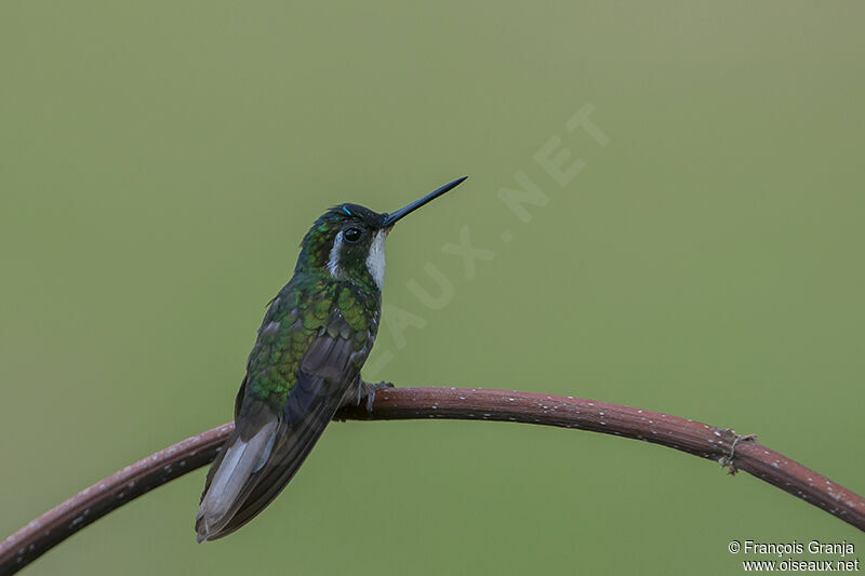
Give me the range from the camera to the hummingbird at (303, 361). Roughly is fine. 0.27 m
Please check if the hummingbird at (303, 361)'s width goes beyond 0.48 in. yep
